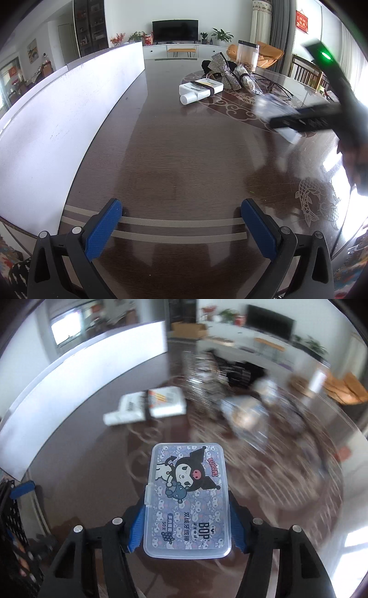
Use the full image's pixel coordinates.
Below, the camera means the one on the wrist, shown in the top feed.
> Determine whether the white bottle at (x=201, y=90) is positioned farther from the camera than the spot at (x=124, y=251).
yes
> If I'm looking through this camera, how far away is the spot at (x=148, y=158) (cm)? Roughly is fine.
15 centimeters
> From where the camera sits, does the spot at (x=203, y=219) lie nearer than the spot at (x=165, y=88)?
yes
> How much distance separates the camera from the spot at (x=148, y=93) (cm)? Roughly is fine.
26 centimeters
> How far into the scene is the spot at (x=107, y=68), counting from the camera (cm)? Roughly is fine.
17 centimeters
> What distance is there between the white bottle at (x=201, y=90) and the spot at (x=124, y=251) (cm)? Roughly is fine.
25 centimeters
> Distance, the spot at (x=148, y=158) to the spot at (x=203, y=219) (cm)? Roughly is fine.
9 centimeters
